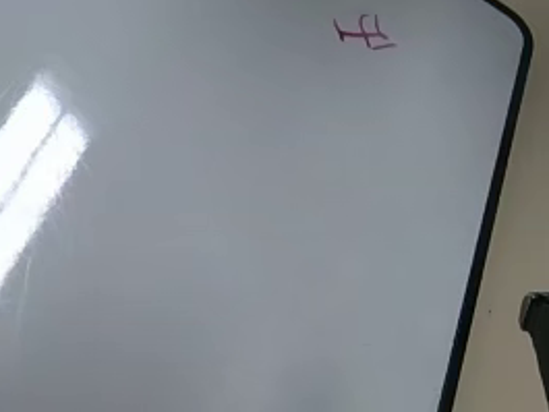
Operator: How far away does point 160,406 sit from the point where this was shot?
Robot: 7.8in.
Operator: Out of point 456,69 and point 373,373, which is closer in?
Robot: Point 373,373.
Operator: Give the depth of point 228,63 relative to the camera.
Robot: 10.3in.
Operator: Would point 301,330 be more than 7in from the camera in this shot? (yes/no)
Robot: Yes.
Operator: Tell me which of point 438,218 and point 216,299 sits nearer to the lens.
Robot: Point 216,299.
